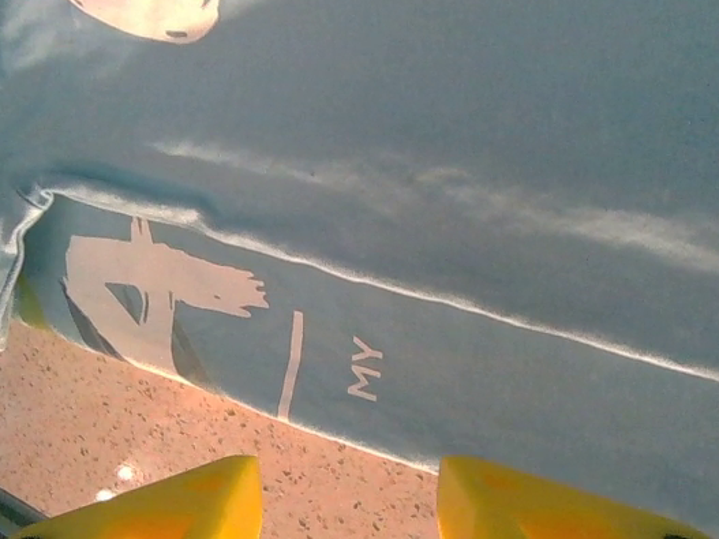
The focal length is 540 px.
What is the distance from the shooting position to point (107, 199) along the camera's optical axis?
0.243 meters

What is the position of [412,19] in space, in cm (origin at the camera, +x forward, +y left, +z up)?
(16.8, -1.7, 7.8)

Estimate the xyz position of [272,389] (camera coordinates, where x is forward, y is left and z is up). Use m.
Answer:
(0.221, 0.036, -0.050)

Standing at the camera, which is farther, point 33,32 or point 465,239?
point 33,32

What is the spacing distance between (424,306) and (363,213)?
0.039 m

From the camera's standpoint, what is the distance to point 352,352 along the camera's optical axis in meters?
0.208

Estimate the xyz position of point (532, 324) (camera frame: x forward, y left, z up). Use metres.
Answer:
(0.175, -0.056, -0.018)

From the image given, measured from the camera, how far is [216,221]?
0.723 ft

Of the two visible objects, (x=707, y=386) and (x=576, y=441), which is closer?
(x=707, y=386)

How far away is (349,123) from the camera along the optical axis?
0.185m

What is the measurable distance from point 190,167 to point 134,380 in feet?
0.400

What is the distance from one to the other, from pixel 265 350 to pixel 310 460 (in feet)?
0.178

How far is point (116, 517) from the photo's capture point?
0.068 m

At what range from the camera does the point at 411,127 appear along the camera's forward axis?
177 millimetres

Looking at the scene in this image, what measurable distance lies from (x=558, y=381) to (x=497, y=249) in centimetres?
4.8

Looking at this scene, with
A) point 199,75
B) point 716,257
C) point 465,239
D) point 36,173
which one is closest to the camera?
point 716,257

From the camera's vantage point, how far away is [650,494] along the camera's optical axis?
0.563 feet

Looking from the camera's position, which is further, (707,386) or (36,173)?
(36,173)

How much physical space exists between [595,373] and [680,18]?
4.01 inches

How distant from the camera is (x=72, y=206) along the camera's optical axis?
0.259 metres

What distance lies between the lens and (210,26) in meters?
0.199

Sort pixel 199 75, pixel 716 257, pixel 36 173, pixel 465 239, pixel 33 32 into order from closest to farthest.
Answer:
pixel 716 257, pixel 465 239, pixel 199 75, pixel 33 32, pixel 36 173

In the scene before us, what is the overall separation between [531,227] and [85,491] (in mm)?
307
